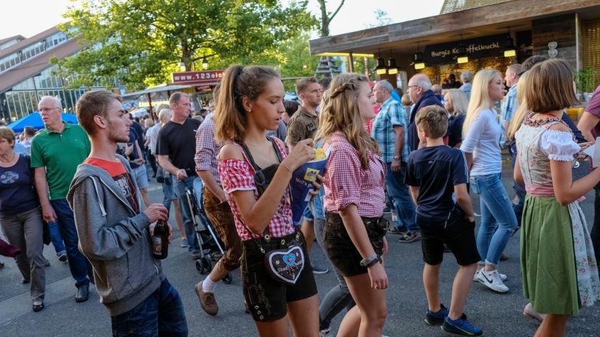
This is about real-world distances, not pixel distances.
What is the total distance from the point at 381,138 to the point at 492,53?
43.1ft

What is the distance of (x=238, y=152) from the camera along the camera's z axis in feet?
6.69

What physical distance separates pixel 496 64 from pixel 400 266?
15.5 m

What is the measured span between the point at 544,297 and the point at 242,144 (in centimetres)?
188

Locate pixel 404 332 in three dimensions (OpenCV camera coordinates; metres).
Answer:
(0.81, 1.28, 3.59)

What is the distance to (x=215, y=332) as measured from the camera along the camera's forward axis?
156 inches

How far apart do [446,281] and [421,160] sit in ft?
5.10

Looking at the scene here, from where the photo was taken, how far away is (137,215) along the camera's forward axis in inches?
94.8

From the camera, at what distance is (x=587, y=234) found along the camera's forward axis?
104 inches

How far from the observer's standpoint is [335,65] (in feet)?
61.2

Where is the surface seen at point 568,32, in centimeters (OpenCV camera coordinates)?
(746, -379, 1292)

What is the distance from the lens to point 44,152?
4929mm

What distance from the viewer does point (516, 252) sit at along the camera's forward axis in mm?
5073

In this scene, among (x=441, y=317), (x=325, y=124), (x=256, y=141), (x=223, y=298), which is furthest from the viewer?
(x=223, y=298)

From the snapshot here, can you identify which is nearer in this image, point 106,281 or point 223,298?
point 106,281

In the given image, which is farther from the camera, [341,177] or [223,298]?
[223,298]

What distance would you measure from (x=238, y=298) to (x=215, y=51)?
74.0ft

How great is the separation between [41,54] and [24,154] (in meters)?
64.3

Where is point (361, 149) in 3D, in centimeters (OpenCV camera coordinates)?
(33, -10, 252)

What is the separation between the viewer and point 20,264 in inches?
221

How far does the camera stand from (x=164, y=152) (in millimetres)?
5807

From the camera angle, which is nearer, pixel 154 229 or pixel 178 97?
pixel 154 229

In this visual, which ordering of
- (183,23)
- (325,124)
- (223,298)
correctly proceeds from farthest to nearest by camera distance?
1. (183,23)
2. (223,298)
3. (325,124)
